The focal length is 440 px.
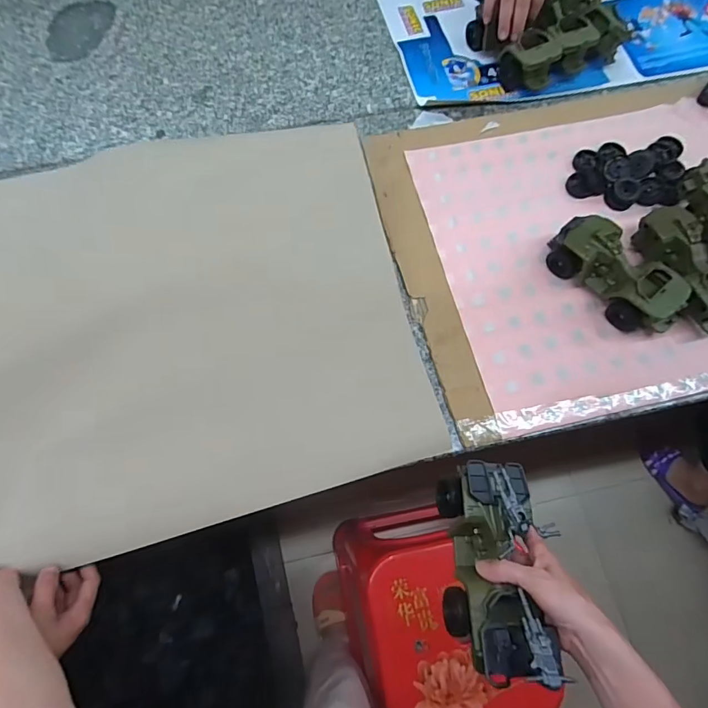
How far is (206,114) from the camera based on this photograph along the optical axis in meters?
0.776

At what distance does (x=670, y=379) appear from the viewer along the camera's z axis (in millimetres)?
621

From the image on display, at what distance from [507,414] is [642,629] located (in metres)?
0.972

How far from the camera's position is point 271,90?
2.621ft

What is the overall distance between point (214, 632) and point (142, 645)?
0.152 m

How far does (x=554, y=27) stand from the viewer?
76.3 cm

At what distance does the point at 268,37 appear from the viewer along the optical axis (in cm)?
83.8

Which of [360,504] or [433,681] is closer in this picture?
[433,681]

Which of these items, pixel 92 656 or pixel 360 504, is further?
pixel 360 504

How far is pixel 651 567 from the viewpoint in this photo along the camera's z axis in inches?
45.85

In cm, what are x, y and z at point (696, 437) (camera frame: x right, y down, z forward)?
(85.8, 21.2, 112.0)

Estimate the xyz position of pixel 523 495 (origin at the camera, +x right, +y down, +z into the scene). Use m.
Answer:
(0.179, 0.150, 0.468)

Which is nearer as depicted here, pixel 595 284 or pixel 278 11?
pixel 595 284

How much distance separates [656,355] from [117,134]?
0.921 meters

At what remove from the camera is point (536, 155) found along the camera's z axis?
0.737 meters

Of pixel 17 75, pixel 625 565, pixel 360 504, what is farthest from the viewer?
pixel 360 504

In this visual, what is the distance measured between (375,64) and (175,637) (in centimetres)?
115.9

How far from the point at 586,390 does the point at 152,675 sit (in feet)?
3.085

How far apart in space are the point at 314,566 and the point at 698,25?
142.3cm

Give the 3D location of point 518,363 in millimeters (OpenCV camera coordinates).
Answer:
(232, 15, 632)

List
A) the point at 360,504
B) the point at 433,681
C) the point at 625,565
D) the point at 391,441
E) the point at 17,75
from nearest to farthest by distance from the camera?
1. the point at 391,441
2. the point at 433,681
3. the point at 17,75
4. the point at 625,565
5. the point at 360,504

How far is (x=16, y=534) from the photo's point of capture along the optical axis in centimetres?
50.9

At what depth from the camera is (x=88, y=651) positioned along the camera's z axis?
0.831 metres
